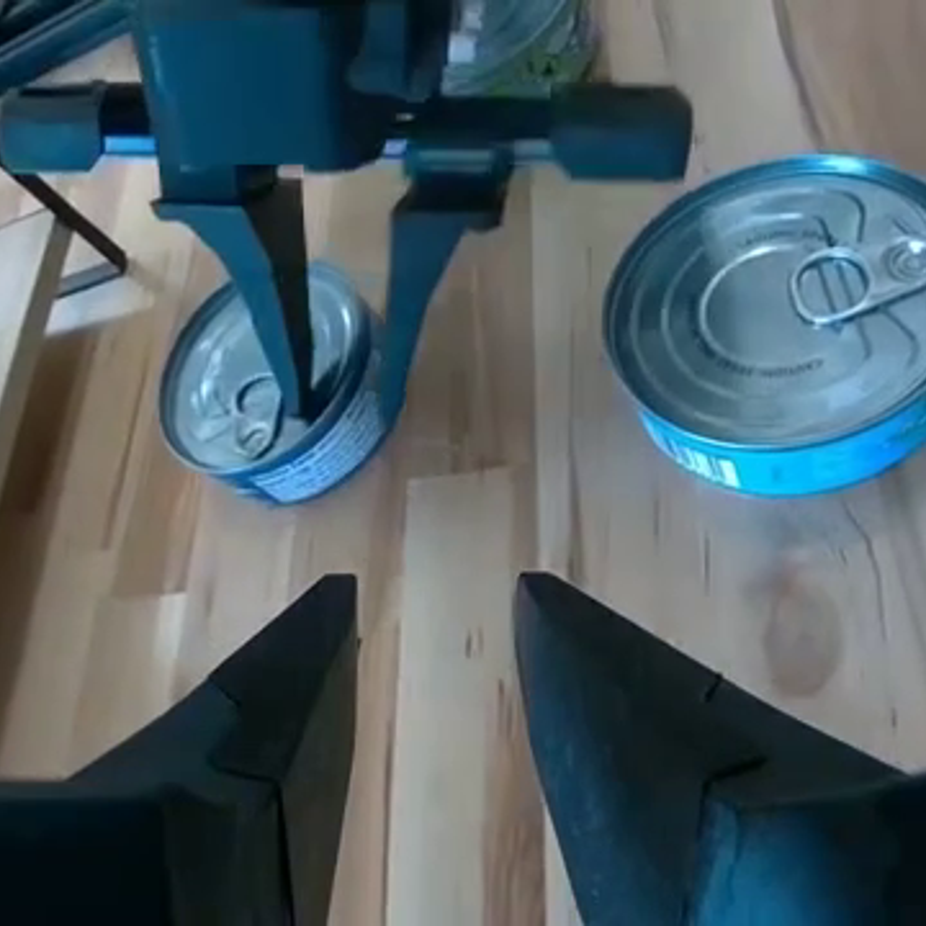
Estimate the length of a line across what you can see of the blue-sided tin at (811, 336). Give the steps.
Real size ≈ 8.7 cm
Endpoints: (728, 176), (882, 470)
Size in the image = √((882 - 728)² + (470 - 176)²) = 332 px
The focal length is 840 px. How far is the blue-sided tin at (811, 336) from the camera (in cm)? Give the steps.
Distance from the camera = focal length · real size / size in the image = 840 · 8.7 / 332 = 22.0 cm
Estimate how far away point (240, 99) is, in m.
0.172
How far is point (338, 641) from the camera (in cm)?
8.3
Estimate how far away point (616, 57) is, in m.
0.310
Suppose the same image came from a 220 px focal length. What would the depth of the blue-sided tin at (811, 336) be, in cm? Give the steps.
Distance from the camera = focal length · real size / size in the image = 220 · 8.7 / 332 = 5.8 cm
